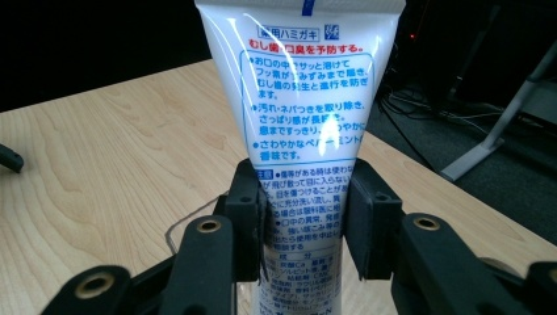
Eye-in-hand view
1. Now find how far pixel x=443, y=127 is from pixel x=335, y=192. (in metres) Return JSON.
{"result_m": 1.861}
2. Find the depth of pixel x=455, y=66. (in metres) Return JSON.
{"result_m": 1.514}
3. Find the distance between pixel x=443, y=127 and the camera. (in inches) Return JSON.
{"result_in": 65.8}
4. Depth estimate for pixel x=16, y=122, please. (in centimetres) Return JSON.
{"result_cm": 38.6}
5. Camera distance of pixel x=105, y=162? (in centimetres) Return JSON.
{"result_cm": 33.9}
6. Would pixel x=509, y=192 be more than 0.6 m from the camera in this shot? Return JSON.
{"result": true}
